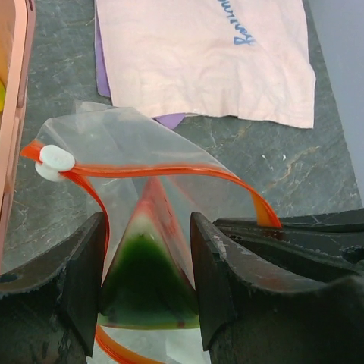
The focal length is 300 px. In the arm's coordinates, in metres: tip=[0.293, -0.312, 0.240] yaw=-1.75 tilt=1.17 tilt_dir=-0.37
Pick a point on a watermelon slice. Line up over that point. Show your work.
Watermelon slice: at (149, 292)
Going straight down, the gripper lands at: (147, 219)
Offset right in the picture ≈ -0.003 m
Offset up in the picture ≈ -0.034 m
Picture right, in the arm's axes = (cos(yaw), sin(yaw)) = (cos(-1.75), sin(-1.75)) = (-0.178, -0.984)
Picture up, in the arm's axes = (-sin(yaw), cos(yaw)) = (0.984, -0.178)
Move = offset right × picture right + offset up × picture up = -0.003 × (-0.178, -0.984) + (-0.034) × (0.984, -0.178) = (-0.033, 0.009) m
New position = tip + move = (0.293, -0.312) + (-0.033, 0.009) = (0.260, -0.303) m
Distance to move = √((-0.033)² + 0.009²) = 0.034 m
Already lined up (within 0.02 m)? 0.034 ≥ 0.02, so no
